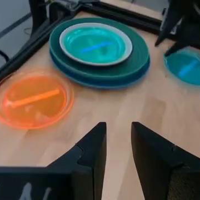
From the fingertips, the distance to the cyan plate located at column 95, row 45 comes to 40.3 centimetres.
